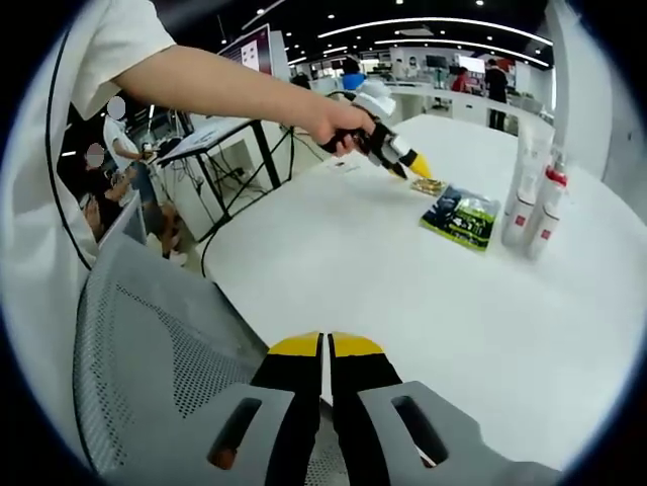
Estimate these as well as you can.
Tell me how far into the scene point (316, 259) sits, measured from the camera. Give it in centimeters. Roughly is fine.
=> Point (316, 259) sits about 29 centimeters away.
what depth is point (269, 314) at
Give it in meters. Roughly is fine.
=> 0.24 meters.
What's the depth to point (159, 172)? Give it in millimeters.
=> The depth is 1190 millimeters.
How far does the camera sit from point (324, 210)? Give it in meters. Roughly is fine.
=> About 0.38 meters.
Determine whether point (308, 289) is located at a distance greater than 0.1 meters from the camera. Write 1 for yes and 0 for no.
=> 1
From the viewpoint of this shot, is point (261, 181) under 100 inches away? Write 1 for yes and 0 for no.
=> 1
